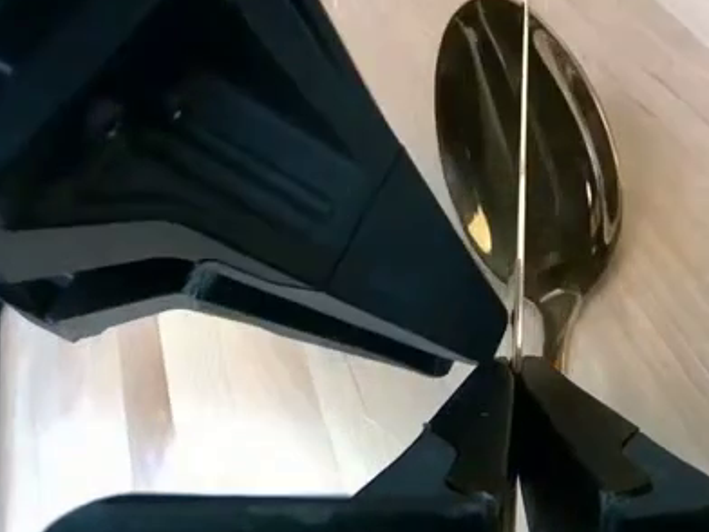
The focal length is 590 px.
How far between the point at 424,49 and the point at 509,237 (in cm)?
8.3

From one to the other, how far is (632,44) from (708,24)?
0.053 ft

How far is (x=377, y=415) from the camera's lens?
163mm

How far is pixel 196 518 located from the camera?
3.5 cm

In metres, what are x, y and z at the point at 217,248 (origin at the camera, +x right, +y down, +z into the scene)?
(-0.018, -0.002, 0.083)

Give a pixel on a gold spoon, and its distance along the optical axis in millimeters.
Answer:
[565,172], 113 millimeters

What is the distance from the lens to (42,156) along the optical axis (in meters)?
0.068

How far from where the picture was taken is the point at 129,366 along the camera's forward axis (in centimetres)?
31.4

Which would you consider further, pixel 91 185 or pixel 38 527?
pixel 38 527

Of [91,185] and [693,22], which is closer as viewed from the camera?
[91,185]

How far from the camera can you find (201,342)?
256mm

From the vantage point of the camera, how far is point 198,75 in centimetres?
8.4

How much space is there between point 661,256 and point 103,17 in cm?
9.9

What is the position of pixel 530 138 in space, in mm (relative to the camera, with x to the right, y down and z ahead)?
(36, -26, 116)

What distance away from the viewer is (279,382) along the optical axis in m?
0.205

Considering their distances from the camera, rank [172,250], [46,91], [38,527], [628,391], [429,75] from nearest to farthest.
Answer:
[46,91] < [172,250] < [628,391] < [429,75] < [38,527]

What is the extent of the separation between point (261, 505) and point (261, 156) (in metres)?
0.060

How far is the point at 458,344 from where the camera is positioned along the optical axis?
100mm
